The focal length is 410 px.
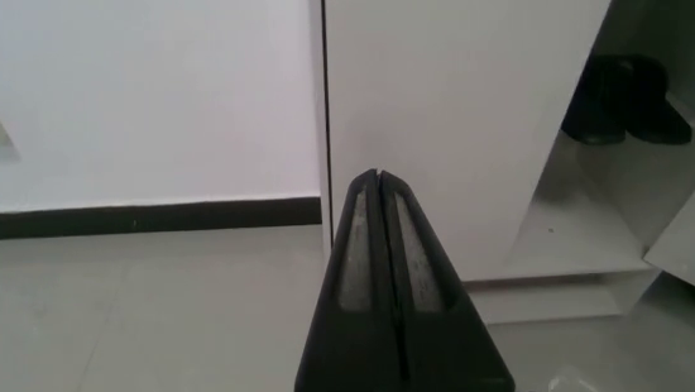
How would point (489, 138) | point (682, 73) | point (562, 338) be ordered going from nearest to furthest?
1. point (489, 138)
2. point (682, 73)
3. point (562, 338)

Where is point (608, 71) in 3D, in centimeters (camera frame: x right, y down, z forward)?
(35.4, -16.9, 56.7)

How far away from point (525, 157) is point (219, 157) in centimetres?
52.3

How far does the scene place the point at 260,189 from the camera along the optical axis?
81.2 cm

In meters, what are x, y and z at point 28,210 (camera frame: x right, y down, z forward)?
(-0.624, 0.028, 0.800)

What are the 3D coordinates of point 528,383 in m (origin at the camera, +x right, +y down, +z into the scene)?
(0.277, 0.288, 0.630)

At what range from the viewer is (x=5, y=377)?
63.8 centimetres

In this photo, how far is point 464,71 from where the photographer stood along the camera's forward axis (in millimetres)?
381

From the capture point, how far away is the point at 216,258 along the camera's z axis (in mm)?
801

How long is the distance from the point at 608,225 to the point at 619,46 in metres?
0.28

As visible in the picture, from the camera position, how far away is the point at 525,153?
45.4 centimetres

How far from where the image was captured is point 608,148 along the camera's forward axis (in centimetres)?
71.0

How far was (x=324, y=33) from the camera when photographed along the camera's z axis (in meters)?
0.34

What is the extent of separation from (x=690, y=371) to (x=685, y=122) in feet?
1.36

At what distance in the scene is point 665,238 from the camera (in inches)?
22.78

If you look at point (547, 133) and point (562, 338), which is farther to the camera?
point (562, 338)

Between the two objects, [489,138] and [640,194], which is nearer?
[489,138]

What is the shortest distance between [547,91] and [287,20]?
0.38 metres

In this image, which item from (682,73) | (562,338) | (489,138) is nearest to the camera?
(489,138)

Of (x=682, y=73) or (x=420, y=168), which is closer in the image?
(x=420, y=168)

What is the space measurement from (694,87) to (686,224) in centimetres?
17.9

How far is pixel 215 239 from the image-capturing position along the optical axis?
2.746ft

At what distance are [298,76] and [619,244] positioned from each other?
571 millimetres
